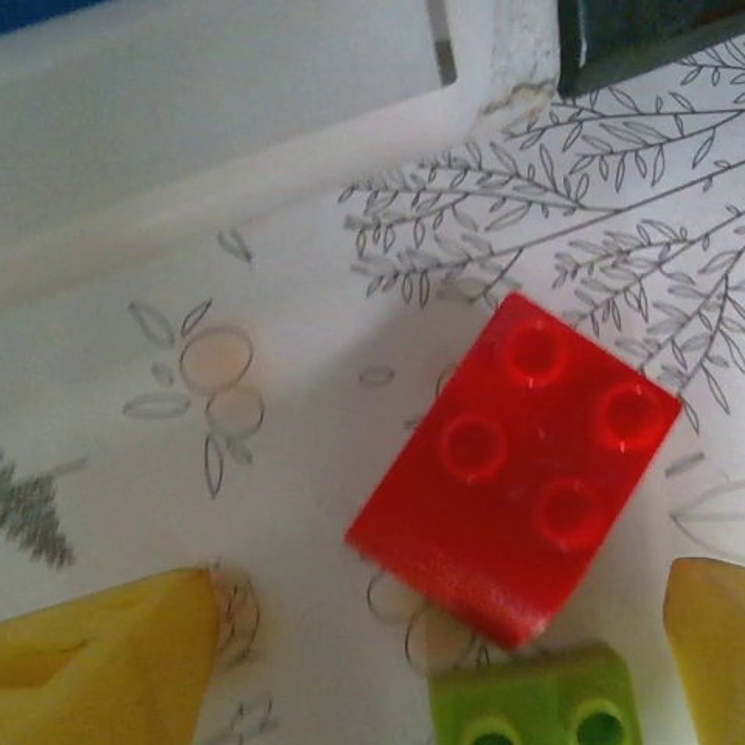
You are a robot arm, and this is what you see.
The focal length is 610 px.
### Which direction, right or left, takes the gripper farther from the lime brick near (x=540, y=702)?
Left.

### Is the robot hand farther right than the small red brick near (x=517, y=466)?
No.

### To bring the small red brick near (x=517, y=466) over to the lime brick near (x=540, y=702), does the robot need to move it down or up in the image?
Down.

